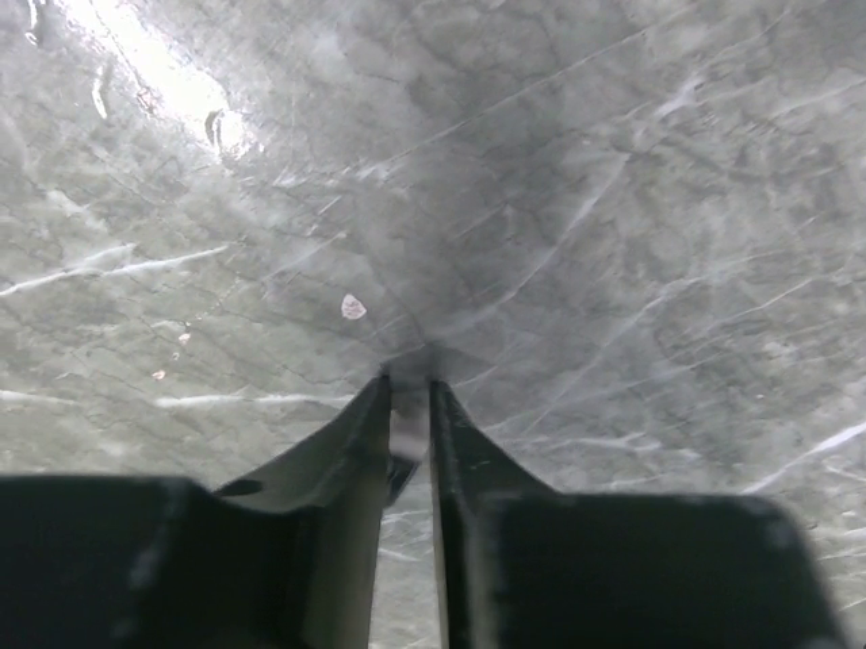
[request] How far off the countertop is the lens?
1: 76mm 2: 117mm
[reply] 2
